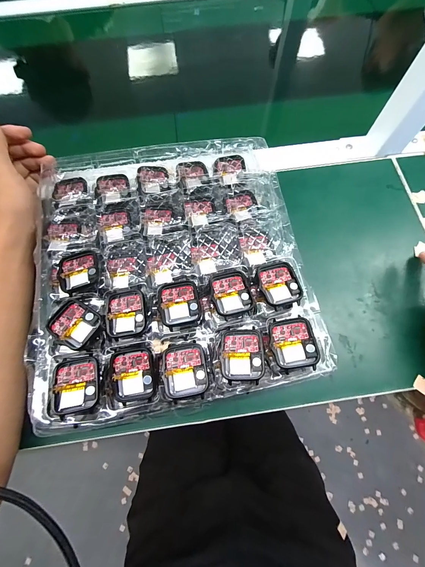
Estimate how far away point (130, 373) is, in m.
0.218
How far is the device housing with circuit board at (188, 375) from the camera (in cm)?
22.7
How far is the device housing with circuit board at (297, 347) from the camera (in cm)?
22.4
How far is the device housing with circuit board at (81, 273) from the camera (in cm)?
25.8
